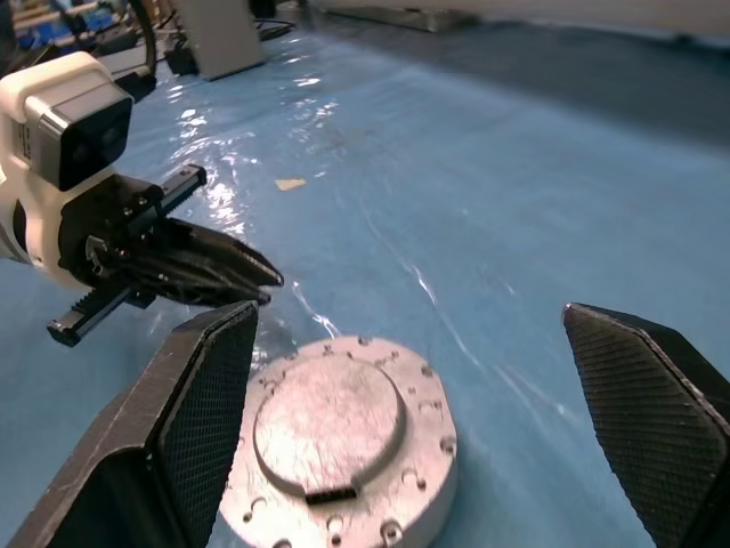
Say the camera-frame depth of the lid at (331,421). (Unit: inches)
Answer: 6.4 inches
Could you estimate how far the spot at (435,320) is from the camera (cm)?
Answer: 24.7 centimeters
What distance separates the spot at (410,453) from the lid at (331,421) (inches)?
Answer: 1.2 inches
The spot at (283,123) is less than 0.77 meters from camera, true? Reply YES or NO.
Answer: YES
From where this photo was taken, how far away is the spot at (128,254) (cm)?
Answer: 21.9 centimeters
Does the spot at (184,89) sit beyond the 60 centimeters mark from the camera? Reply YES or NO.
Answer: YES
